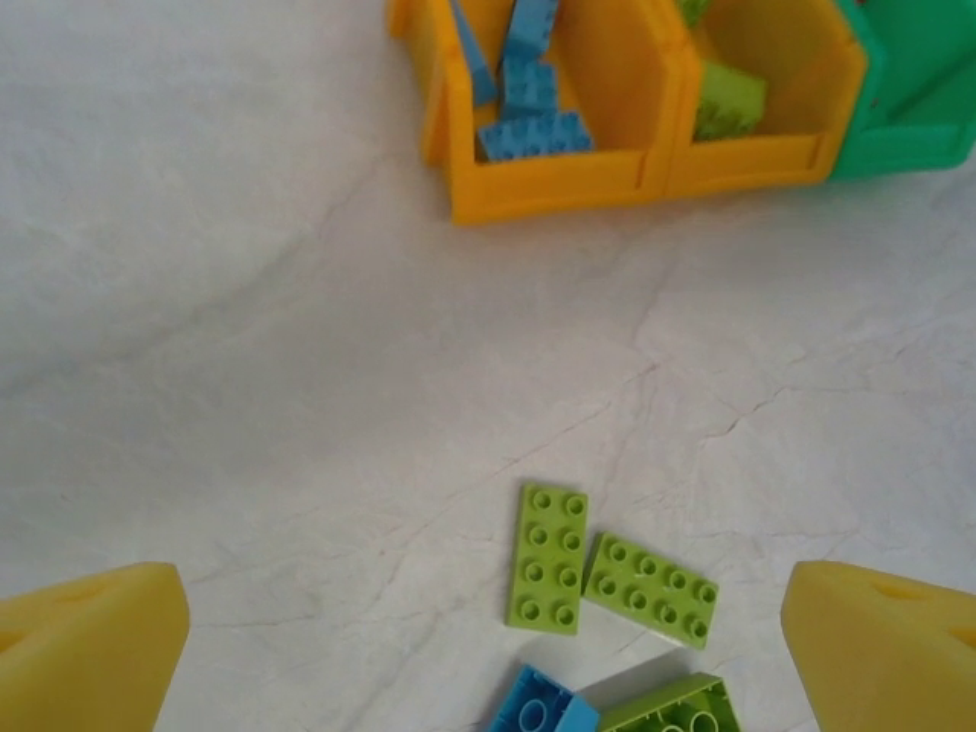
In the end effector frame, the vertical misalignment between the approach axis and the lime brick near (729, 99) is 6 cm up.
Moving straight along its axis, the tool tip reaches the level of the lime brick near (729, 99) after 32 cm.
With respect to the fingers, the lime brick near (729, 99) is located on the right.
